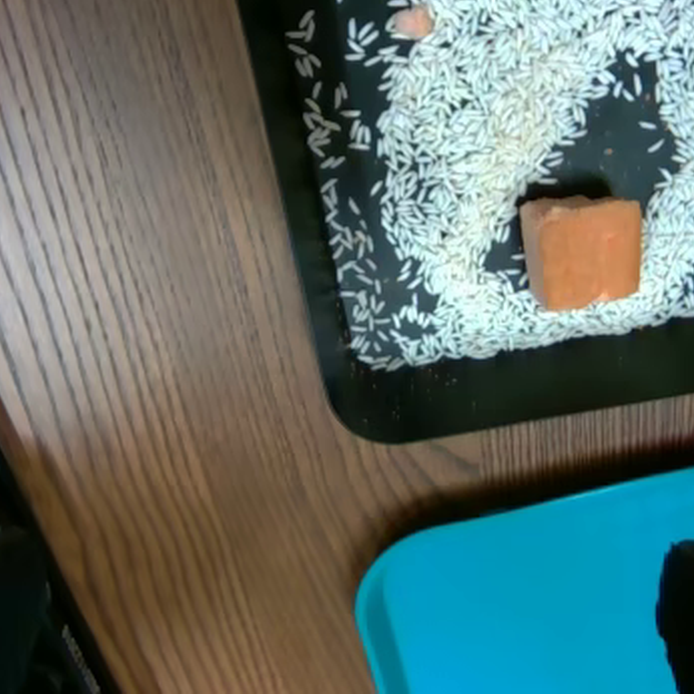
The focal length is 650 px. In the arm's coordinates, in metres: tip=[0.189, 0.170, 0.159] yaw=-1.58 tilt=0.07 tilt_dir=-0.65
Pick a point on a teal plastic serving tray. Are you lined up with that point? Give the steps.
Teal plastic serving tray: at (504, 604)
Where the gripper would land: (332, 255)
Offset right in the image ~ 0.085 m
Offset up in the image ~ -0.181 m
Image right, in the arm's axes = (cos(yaw), sin(yaw)) = (cos(-1.58), sin(-1.58)) = (-0.009, -1.000)
Image up, in the arm's axes = (-sin(yaw), cos(yaw)) = (1.000, -0.009)
Move = offset right * image right + offset up * image up = 0.085 * (-0.009, -1.000) + (-0.181) * (1.000, -0.009) = (-0.182, -0.083) m
New position = tip + move = (0.189, 0.170) + (-0.182, -0.083) = (0.007, 0.087) m
Length of the move = sqrt((-0.182)**2 + (-0.083)**2) = 0.200 m
Lined up (within 0.02 m)? 0.200 >= 0.02, so no
